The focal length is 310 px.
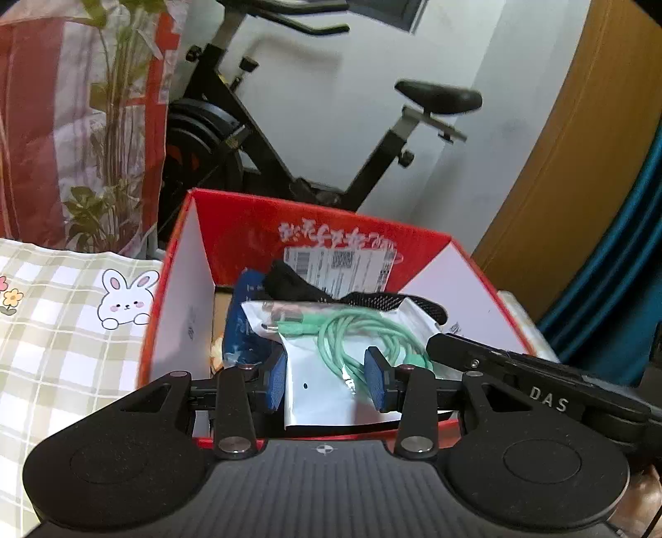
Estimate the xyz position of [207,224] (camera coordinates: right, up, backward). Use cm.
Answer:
(-11.7, 5.5, -28.5)

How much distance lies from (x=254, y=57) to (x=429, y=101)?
0.654 metres

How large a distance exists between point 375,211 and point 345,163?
0.242 meters

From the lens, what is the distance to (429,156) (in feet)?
3.568

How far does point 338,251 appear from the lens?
0.340m

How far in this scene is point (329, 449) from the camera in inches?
2.37

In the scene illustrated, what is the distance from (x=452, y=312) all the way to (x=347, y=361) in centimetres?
20.8

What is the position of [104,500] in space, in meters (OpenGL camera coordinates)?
(-0.041, -0.040, -0.034)

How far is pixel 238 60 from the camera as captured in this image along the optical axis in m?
0.707

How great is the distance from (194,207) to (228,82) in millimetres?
712

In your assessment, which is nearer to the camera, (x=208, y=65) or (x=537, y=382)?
(x=537, y=382)

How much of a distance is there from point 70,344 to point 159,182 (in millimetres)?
698

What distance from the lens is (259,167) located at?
2.890ft

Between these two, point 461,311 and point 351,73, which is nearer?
point 461,311

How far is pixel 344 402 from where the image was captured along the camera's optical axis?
150 millimetres

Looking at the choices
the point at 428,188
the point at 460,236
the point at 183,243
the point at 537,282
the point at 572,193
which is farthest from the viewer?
the point at 428,188

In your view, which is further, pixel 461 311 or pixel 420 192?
pixel 420 192

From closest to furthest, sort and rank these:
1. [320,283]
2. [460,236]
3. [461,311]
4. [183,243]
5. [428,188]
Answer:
[183,243] → [461,311] → [320,283] → [460,236] → [428,188]

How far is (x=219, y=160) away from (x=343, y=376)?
850mm

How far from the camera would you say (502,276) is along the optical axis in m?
0.664

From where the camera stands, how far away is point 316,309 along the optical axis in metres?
0.186

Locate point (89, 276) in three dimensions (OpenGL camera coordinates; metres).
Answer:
(-0.285, 0.004, -0.294)

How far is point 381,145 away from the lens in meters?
0.811
